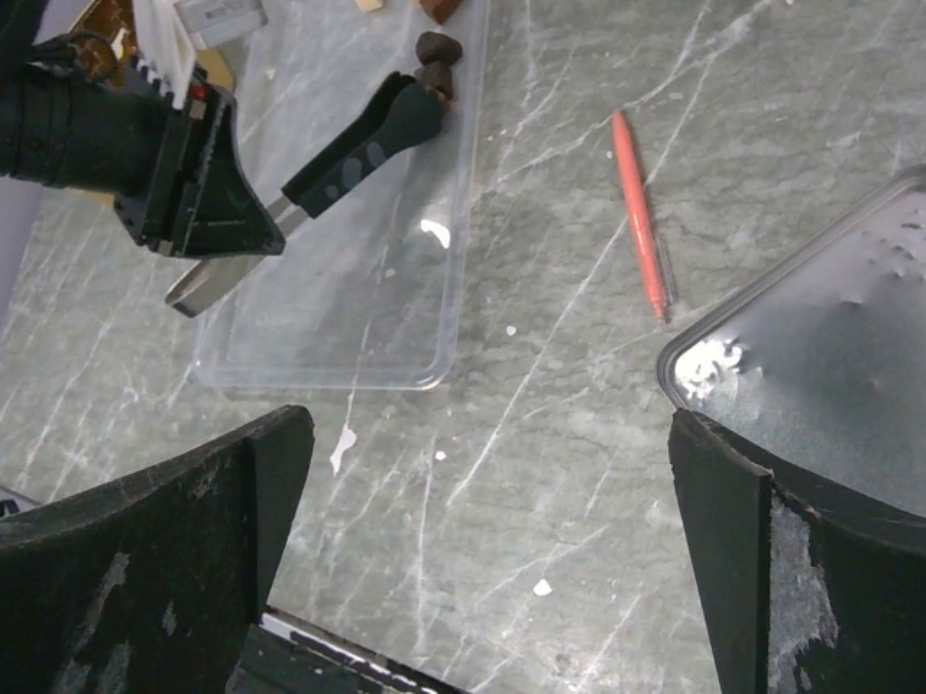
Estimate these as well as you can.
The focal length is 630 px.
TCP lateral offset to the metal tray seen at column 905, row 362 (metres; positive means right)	+0.202
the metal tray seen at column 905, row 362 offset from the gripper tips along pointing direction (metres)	0.114
